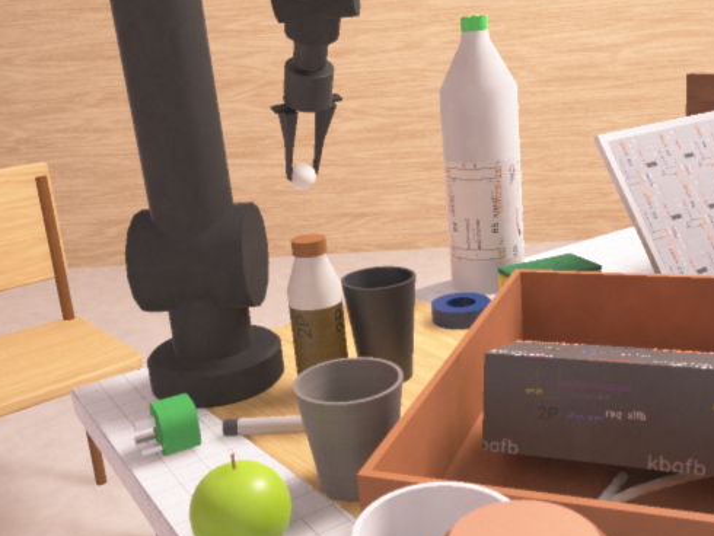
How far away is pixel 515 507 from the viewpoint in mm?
341

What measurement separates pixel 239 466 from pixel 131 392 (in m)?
0.305

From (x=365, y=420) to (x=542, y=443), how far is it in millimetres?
118

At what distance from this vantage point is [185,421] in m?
0.662

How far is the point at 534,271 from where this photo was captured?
0.785 meters

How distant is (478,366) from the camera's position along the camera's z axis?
66.7 cm

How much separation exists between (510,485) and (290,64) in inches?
28.73

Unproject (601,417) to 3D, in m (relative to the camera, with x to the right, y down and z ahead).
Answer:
(0.157, 0.096, 0.533)

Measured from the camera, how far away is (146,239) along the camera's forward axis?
0.730 metres

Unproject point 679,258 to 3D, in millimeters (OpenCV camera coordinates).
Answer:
(341, -10, 871)

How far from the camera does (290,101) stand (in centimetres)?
114.4

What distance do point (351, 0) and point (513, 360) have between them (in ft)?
2.047

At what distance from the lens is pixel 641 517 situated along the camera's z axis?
0.406 meters

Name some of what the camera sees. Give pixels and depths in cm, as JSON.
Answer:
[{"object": "cup", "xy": [347, 423], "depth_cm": 55.1}, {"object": "bottle", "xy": [481, 162], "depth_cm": 92.0}, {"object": "charger", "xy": [169, 426], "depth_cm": 65.7}]

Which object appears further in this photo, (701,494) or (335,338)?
(335,338)

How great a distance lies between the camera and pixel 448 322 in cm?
86.8

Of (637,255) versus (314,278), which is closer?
(314,278)
